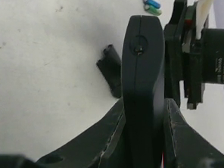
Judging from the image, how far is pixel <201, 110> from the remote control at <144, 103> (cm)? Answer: 55.4 centimetres
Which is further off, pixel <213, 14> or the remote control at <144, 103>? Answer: pixel <213, 14>
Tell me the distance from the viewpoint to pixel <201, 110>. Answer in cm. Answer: 61.2 centimetres
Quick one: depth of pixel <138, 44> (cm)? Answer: 9.4 centimetres
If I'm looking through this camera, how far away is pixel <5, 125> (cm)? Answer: 23.2 centimetres
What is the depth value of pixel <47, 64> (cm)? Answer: 27.4 centimetres
